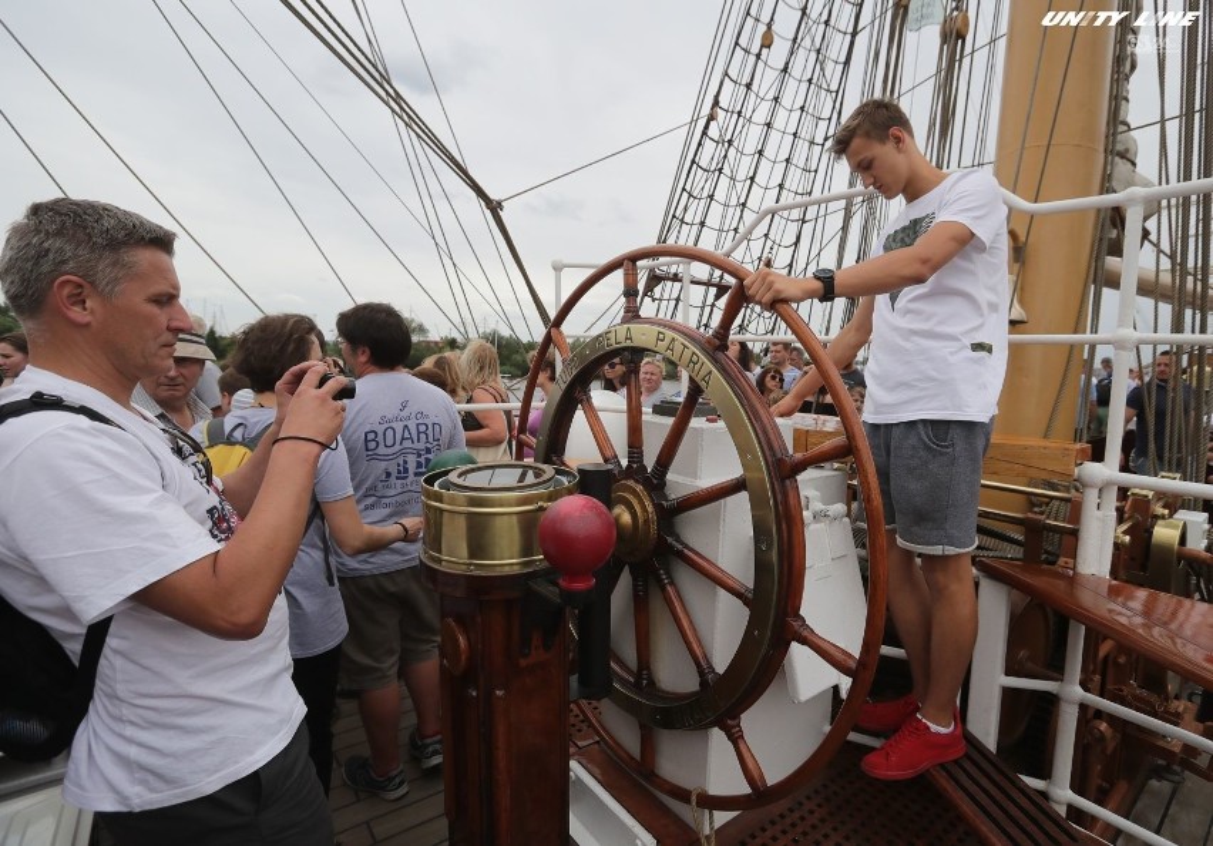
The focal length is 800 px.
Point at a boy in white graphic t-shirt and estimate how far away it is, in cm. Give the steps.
Position in the image: (921, 408)
Endpoints: (887, 100), (927, 766)
Apparent size = sqrt((927 - 887)^2 + (766 - 100)^2) = 667 px
Physical size: about 168.4 cm
Distance from the camera = focal length * physical size / apparent size = 800 * 168.4 / 667 = 202.0 cm
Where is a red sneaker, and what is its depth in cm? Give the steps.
Position in the image: (913, 751)
Endpoints: (862, 768), (963, 734)
Apparent size = sqrt((963 - 862)^2 + (768 - 734)^2) = 107 px
Physical size: about 27.8 cm
Distance from the camera = focal length * physical size / apparent size = 800 * 27.8 / 107 = 207.9 cm
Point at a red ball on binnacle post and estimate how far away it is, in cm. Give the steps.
Position in the image: (577, 539)
Endpoints: (575, 591), (578, 494)
Apparent size = sqrt((578 - 575)^2 + (591 - 494)^2) = 97 px
Physical size: about 17.6 cm
Distance from the camera = focal length * physical size / apparent size = 800 * 17.6 / 97 = 145.2 cm
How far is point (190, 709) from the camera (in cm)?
143.4
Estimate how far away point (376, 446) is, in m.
2.711
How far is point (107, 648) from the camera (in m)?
1.373
